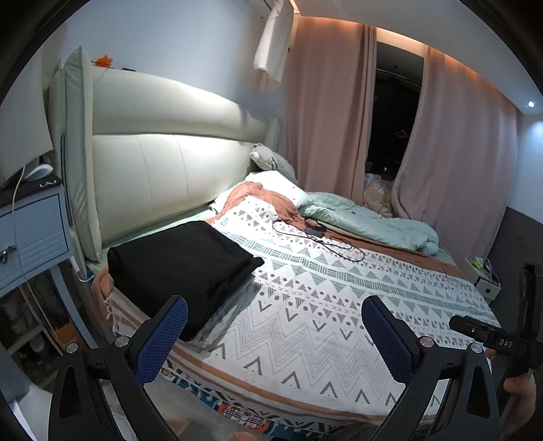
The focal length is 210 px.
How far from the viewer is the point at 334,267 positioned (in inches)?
33.84

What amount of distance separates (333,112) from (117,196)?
5.763ft

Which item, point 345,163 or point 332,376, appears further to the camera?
point 345,163

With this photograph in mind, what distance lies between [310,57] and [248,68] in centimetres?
71.8

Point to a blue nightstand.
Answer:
[31,231]

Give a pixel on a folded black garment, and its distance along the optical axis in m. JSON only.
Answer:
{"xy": [180, 268], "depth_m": 0.443}

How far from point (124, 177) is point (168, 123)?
1.111ft

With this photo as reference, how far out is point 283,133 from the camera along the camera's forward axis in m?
1.83

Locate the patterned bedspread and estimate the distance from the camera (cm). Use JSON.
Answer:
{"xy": [339, 305], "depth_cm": 63.2}

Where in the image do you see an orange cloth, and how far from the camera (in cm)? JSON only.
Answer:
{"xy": [265, 197], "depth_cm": 121.4}

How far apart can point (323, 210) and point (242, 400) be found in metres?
1.22

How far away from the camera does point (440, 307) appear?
0.69 metres

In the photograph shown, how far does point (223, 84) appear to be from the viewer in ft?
3.54

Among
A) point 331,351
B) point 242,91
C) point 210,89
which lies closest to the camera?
point 331,351

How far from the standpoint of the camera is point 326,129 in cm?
165.5

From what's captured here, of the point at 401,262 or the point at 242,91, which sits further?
the point at 242,91

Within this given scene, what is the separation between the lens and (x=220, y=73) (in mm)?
1002

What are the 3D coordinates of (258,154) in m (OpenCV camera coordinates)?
(-0.099, -0.584, 1.423)

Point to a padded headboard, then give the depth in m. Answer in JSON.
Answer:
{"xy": [163, 163], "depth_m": 0.749}

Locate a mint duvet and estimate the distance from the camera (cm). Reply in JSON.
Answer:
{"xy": [373, 221], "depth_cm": 152.1}

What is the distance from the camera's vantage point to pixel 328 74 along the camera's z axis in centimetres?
143.2

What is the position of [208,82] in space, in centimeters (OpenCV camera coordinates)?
(-37.9, -91.1, 95.4)

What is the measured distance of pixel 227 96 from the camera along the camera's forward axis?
1.18 m
